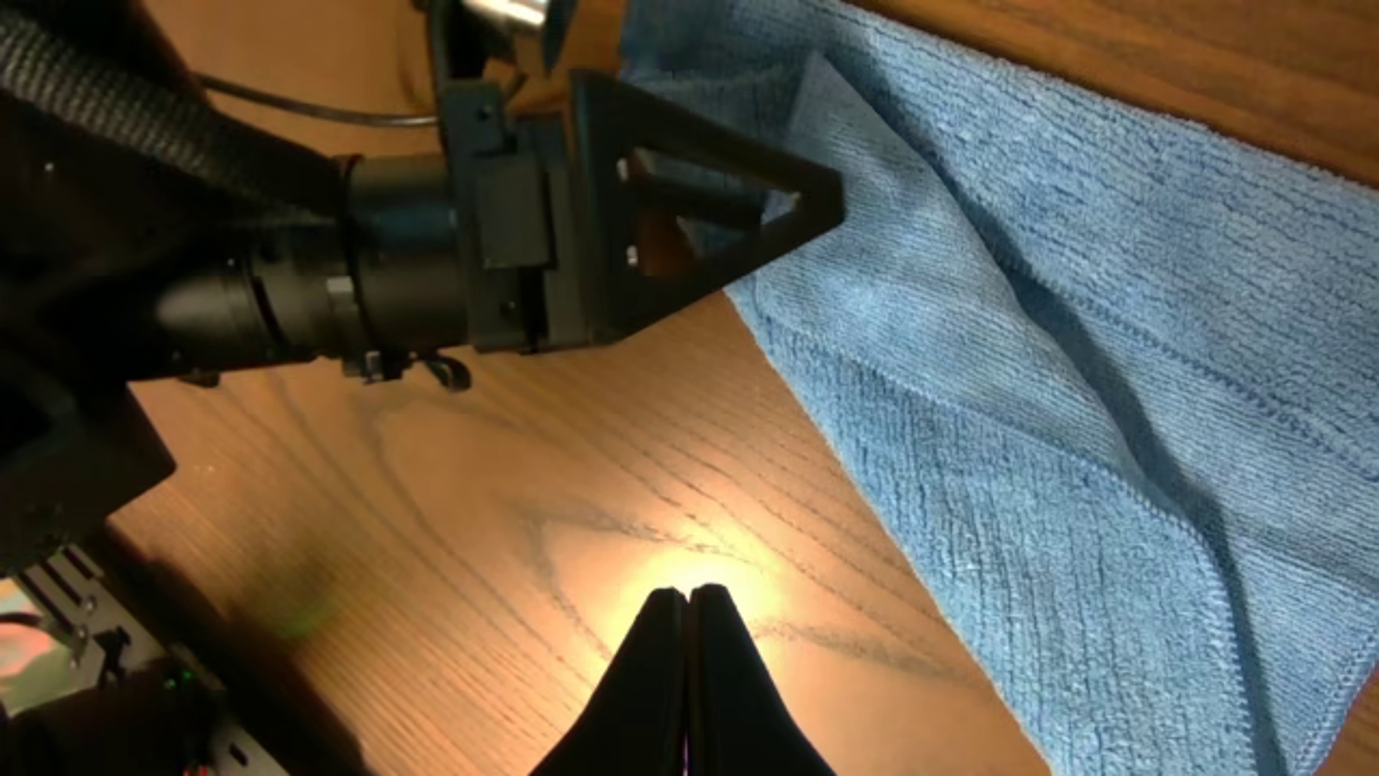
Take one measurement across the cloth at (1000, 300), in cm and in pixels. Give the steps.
Physical size ~ 19.5 cm
Opposite edges: (1000, 61), (1000, 693)
Apparent size = 693 - 61 = 632 px
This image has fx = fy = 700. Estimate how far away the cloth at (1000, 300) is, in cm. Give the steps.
Distance = focal length * physical size / apparent size = 700 * 19.5 / 632 = 21.6 cm
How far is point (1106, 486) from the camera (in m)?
0.206
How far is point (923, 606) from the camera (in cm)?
24.2
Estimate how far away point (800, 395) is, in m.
0.243
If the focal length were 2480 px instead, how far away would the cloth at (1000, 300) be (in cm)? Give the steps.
Distance = focal length * physical size / apparent size = 2480 * 19.5 / 632 = 76.5 cm
